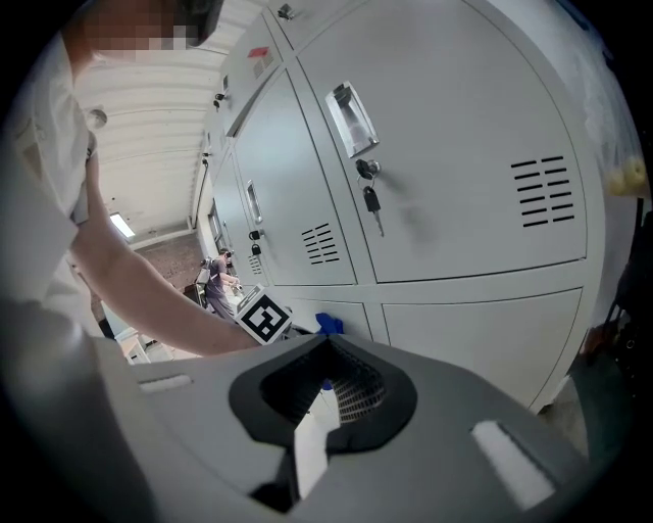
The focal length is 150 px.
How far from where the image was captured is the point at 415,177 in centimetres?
13.5

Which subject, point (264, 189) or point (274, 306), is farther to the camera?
point (264, 189)

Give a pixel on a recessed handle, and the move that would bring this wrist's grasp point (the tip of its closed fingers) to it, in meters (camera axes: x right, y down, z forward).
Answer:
(351, 116), offset (0.036, -0.229, 0.042)

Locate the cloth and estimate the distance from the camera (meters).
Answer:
(330, 323), 0.276 meters

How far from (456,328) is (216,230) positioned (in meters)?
4.653

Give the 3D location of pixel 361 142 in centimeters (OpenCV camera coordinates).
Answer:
(4.0, -13.9, 15.4)

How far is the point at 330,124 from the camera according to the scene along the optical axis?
0.169m

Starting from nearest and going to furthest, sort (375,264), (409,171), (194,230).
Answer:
(409,171) → (375,264) → (194,230)

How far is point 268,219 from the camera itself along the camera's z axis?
1.062 feet

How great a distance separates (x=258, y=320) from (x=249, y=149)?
0.377 metres

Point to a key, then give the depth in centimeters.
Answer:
[370,197], 14.1 centimeters

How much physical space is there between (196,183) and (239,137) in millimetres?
3201

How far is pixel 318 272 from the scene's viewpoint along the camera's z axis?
0.272 m

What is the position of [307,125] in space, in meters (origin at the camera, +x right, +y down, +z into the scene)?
(-0.032, -0.207, 0.191)

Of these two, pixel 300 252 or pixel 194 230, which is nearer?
pixel 300 252

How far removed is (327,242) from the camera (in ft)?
0.783

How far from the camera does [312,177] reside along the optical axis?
21.6 centimetres

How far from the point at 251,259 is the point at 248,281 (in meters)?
0.129

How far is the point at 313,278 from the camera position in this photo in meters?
0.286

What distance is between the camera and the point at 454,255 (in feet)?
0.438
